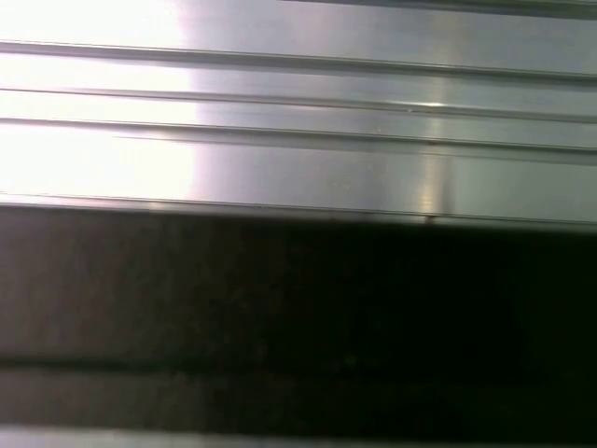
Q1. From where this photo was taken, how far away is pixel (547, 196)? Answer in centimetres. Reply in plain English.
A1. From the lens, pixel (547, 196) is about 19.2 centimetres away.

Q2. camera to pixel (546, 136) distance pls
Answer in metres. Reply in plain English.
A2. Pixel (546, 136) has a depth from the camera of 0.192 metres.

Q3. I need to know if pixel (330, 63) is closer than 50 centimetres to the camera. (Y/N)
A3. Y

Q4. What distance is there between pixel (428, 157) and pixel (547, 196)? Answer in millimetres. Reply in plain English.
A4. The segment joining pixel (428, 157) and pixel (547, 196) has a length of 65 millimetres.

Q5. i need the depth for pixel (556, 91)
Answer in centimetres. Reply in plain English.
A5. The camera sees pixel (556, 91) at a depth of 19.0 centimetres.

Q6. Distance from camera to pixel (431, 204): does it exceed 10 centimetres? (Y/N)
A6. Y

